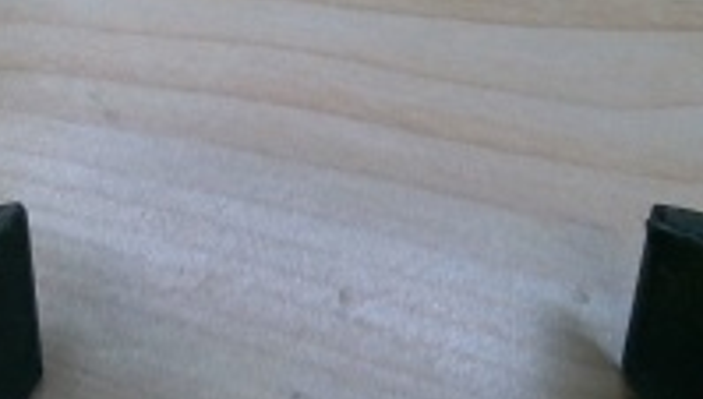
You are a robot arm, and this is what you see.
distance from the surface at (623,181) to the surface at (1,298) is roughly 4 in
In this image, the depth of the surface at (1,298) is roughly 3 in.
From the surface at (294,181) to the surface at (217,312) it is 1 in.
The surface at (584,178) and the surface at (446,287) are 1 in apart.
